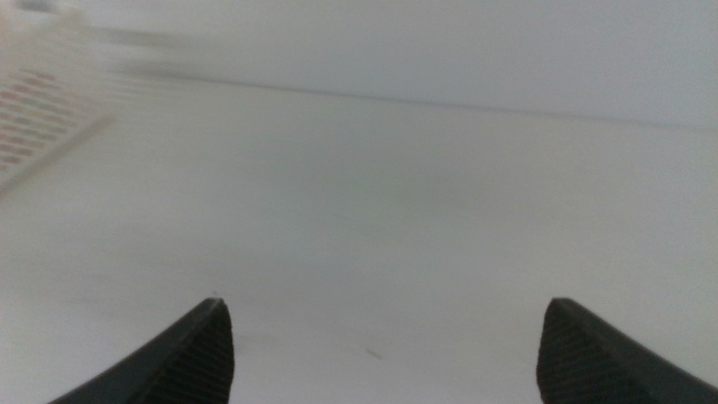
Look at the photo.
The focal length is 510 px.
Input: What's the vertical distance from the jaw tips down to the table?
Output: 0.206 m
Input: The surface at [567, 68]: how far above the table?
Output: 0.061 m
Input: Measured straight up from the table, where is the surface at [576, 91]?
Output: 0.037 m
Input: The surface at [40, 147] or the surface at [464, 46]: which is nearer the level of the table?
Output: the surface at [40, 147]
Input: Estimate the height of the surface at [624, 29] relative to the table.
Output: 0.106 m
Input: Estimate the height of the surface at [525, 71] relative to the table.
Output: 0.055 m
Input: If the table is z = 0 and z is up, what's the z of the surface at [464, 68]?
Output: 0.053 m
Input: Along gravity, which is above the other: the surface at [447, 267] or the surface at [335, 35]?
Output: the surface at [335, 35]
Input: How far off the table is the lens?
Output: 0.306 m
